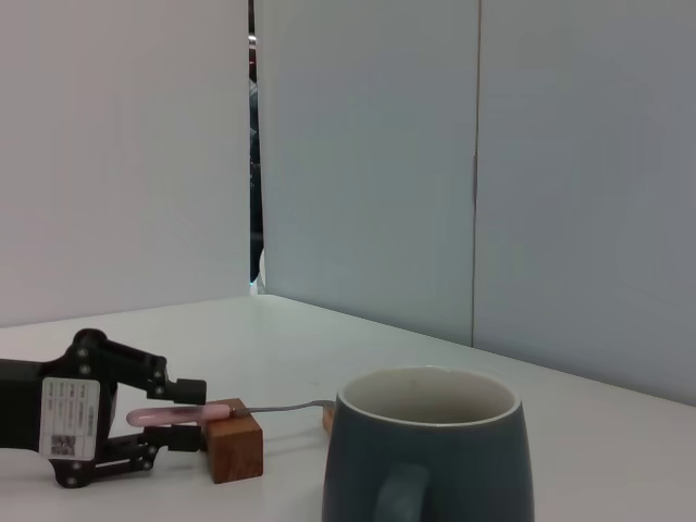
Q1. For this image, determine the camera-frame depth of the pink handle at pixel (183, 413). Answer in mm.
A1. That's 418 mm.

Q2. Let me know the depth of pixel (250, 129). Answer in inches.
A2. Estimated at 38.6 in.

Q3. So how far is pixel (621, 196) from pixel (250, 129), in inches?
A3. About 22.7 in.

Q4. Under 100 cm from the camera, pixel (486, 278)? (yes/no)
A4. yes

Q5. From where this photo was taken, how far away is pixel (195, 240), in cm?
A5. Roughly 93.7 cm.

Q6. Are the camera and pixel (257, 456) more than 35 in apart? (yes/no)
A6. no

